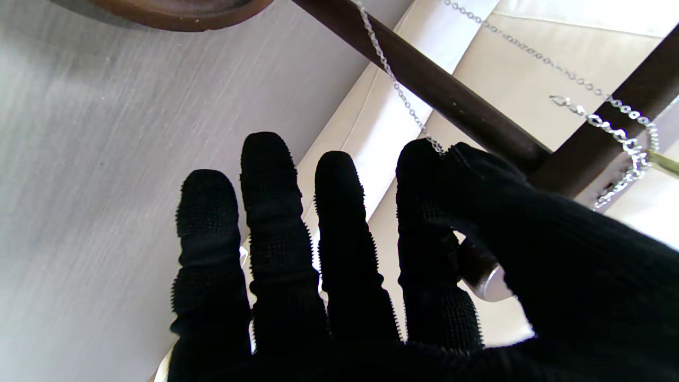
**how far away is point x=63, y=207 from the camera in this shot**
15.1 cm

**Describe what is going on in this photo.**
A black, fabric-covered hand with its fingers spread is pinching a thin silver chain between thumb and index finger. Part of the chain hangs over a dark brown bar on the right. A grey surface is on the left, with cream-coloured material behind the bars and a brown rounded object at the top.

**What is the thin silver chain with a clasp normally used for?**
Wearing as jewellery, such as a necklace

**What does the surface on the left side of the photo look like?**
It is a smooth grey surface with faint streaks.

